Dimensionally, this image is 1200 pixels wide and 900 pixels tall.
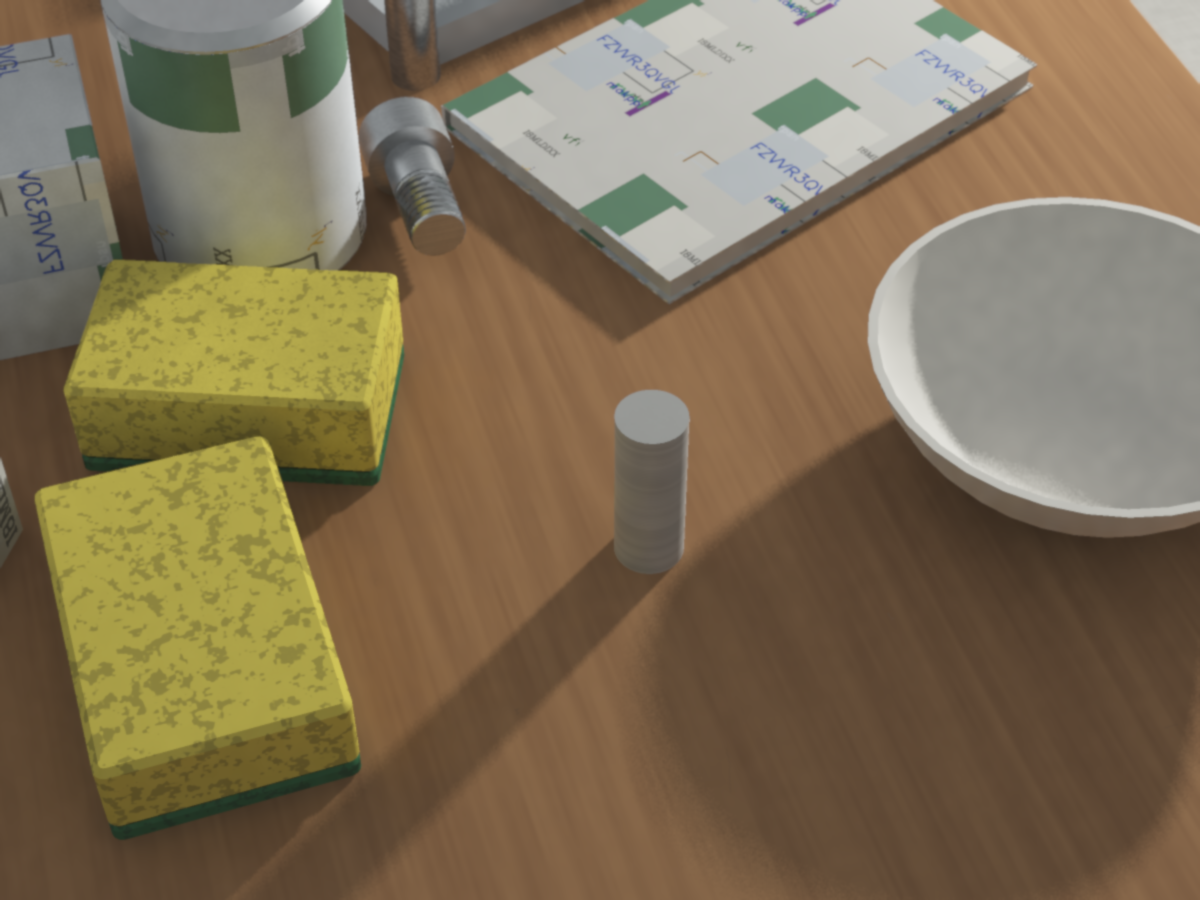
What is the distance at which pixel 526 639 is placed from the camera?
60.5 centimetres

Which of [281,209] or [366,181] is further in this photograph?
[366,181]

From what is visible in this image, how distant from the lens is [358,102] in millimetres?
777

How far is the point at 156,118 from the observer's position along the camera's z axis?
649 millimetres

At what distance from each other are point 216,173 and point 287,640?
0.17 metres

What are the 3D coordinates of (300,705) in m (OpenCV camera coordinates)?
(-0.079, 0.068, 0.550)

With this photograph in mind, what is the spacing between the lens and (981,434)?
655mm

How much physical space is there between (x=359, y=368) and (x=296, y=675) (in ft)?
0.37

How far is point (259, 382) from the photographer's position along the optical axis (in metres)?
0.63

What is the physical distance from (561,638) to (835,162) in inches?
8.85

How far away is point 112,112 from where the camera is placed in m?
0.77

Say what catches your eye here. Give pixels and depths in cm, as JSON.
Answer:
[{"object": "bowl", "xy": [1052, 361], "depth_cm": 67.7}, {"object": "cylinder", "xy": [650, 480], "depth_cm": 59.1}]

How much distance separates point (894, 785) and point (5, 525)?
0.27 m

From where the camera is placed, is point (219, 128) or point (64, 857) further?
point (219, 128)

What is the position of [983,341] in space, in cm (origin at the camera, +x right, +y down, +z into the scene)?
(12.5, -3.5, 67.5)

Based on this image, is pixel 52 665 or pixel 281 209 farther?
pixel 281 209

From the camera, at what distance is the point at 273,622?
569mm

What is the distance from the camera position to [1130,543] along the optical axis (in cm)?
63.0
